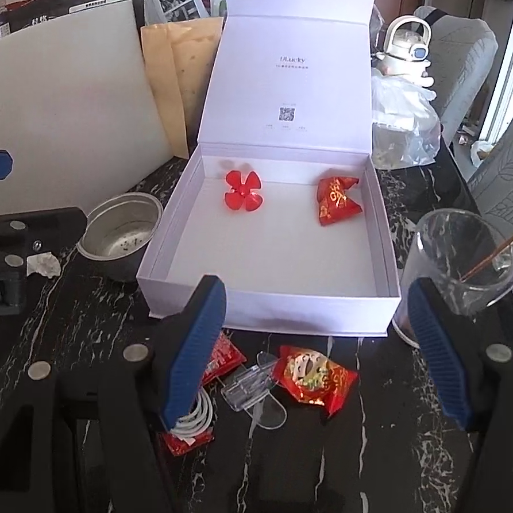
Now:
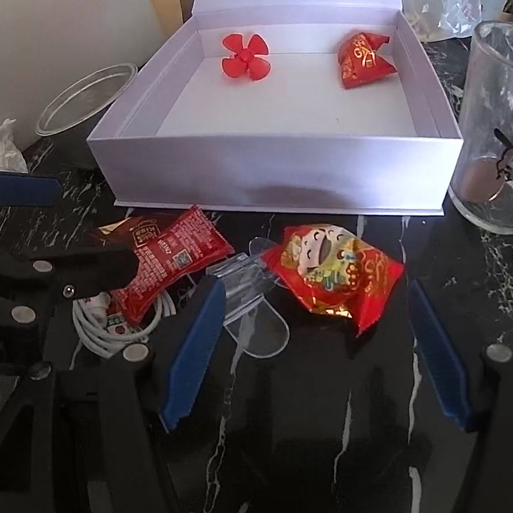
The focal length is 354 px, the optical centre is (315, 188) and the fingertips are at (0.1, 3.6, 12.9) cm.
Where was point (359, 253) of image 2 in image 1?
[330, 369]
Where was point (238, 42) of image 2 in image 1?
[237, 178]
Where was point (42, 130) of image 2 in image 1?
[83, 250]
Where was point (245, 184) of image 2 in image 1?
[251, 315]
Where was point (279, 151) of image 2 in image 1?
[279, 301]
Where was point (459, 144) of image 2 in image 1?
[397, 300]
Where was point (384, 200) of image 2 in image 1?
[345, 328]
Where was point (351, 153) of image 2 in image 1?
[325, 305]
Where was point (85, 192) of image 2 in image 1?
[120, 300]
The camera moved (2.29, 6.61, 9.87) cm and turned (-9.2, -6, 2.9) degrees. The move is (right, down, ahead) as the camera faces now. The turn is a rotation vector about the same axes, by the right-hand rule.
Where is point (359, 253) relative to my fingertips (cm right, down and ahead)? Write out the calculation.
Same point in image 1: (330, 369)
Lens distortion: too large to triangulate
Depth: about 16.0 cm
Right of the camera = (x - centre x) * depth / focal length = (359 - 315) * 16.0 / 354 = 2.0 cm
Down from the camera = (y - centre y) * depth / focal length = (253 - 188) * 16.0 / 354 = 2.9 cm
From the fingertips = (right, down, depth) - fingertips = (2.0, 2.9, 16.0) - (0.1, 3.6, 12.9) = (1.9, -0.7, 3.1) cm
Would the fingertips close on that exact spot? no
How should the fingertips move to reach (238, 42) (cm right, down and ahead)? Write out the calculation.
Same point in image 1: (237, 178)
Lens distortion: too large to triangulate
Depth: about 31.3 cm
Right of the camera: about -7.4 cm
Down from the camera: about -14.0 cm
From the fingertips = (right, down, depth) - fingertips = (-7.4, -14.0, 31.3) - (0.1, 3.6, 12.9) = (-7.5, -17.6, 18.4) cm
Would the fingertips close on that exact spot? no
